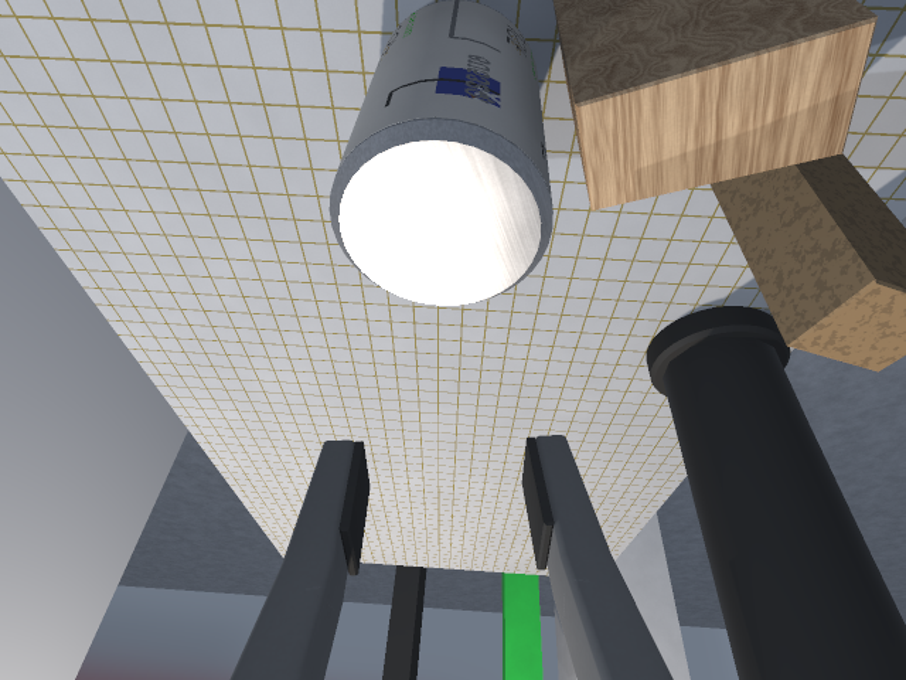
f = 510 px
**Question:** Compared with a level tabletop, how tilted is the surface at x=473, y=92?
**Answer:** approx. 90 degrees

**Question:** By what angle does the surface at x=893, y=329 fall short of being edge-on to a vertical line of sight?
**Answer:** approx. 90 degrees

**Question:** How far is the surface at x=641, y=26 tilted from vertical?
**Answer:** approx. 0 degrees

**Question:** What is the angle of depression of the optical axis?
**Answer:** approx. 40 degrees

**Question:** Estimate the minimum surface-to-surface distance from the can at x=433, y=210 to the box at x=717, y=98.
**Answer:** approx. 1 cm

